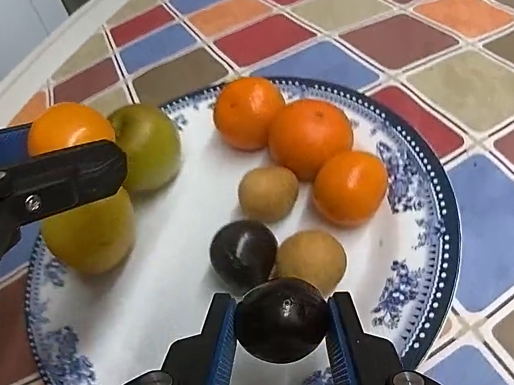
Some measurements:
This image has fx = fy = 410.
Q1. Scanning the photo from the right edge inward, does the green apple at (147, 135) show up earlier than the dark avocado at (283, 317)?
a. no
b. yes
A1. a.

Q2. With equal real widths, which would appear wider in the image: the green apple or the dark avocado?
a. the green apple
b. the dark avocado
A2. b.

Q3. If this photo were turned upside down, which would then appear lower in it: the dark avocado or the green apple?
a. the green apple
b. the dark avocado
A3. a.

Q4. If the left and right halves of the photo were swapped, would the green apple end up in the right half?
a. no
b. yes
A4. b.

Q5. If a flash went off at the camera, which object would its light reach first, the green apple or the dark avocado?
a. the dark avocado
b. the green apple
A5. a.

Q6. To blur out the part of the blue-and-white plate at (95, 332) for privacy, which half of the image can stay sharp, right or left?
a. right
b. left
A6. a.

